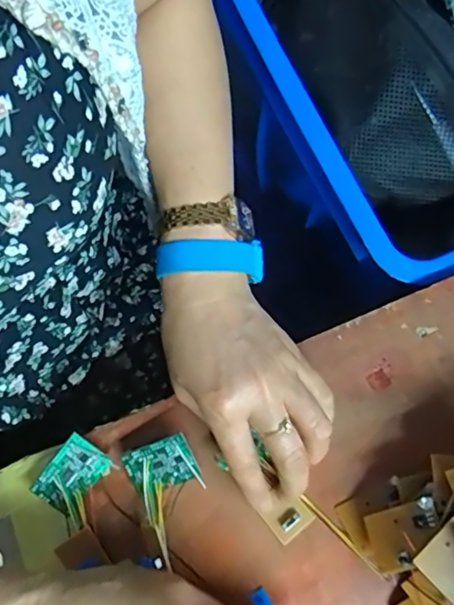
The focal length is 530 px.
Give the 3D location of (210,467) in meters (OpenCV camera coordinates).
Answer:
(-0.010, 0.104, 0.349)

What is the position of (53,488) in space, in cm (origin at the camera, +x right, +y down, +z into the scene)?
(-10.6, 11.3, 33.7)

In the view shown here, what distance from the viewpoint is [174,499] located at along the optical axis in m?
0.341

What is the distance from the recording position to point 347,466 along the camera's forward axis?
350 millimetres

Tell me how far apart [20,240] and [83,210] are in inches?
1.39

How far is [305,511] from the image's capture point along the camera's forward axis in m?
0.340

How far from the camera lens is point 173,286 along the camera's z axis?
12.78 inches

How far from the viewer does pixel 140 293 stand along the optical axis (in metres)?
0.451

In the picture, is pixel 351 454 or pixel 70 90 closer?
pixel 70 90

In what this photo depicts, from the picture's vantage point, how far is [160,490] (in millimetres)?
339

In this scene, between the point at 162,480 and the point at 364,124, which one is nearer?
the point at 162,480

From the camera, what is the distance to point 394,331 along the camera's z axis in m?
0.367

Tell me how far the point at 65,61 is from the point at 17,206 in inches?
2.58

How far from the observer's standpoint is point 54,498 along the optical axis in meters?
0.337

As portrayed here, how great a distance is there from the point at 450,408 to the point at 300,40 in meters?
0.331

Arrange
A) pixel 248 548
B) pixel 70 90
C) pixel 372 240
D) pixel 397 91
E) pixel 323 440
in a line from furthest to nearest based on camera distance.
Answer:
pixel 397 91 > pixel 372 240 > pixel 248 548 > pixel 323 440 > pixel 70 90

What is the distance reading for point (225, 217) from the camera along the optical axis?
332 mm

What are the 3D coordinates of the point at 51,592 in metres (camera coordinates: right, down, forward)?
(-0.084, 0.138, 0.265)

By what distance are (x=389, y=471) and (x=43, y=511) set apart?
0.713 feet

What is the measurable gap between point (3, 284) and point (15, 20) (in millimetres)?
113

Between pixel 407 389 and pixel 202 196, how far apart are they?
0.606 feet

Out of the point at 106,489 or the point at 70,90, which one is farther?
the point at 106,489

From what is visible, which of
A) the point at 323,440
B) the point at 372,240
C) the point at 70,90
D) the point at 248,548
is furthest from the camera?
the point at 372,240
